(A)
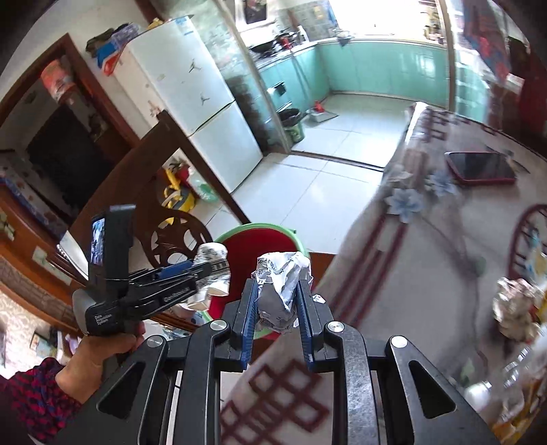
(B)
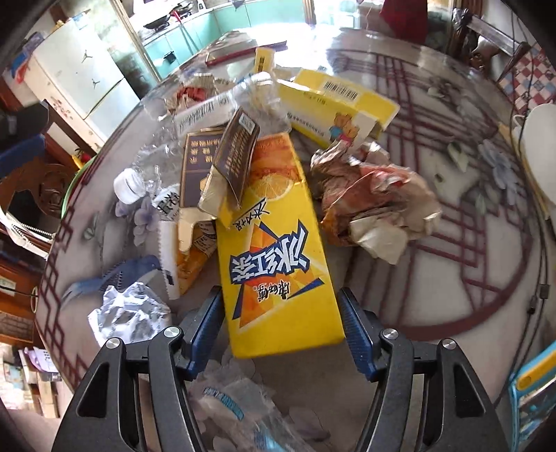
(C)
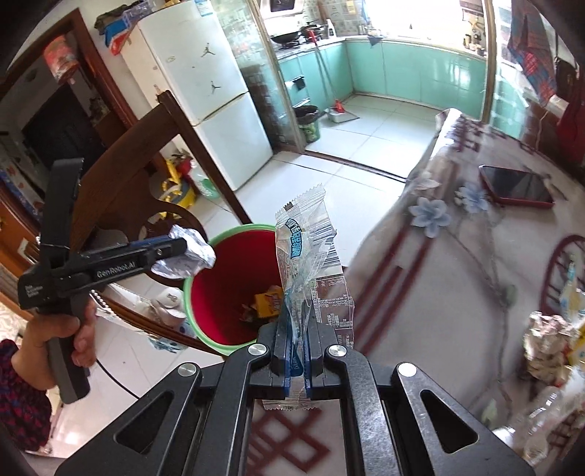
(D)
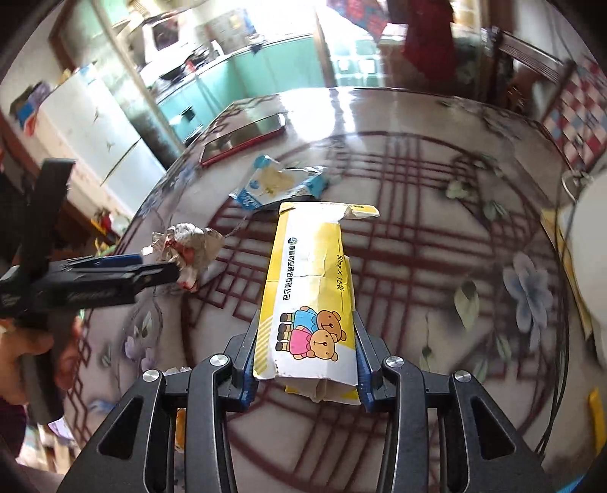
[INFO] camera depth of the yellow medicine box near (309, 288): 105 mm
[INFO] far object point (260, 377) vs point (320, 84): point (320, 84)
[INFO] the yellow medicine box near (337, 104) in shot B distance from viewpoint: 142 mm
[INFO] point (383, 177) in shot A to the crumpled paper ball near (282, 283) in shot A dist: 308 mm
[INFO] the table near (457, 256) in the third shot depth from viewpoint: 211 mm
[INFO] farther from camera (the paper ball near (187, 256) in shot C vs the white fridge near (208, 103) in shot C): the white fridge
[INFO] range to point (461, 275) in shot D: 175 mm
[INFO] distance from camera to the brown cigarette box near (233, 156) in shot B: 116 mm
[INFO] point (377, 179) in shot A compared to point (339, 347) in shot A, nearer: point (339, 347) in shot A
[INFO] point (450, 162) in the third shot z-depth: 291 mm
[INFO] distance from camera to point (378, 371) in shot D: 74 mm
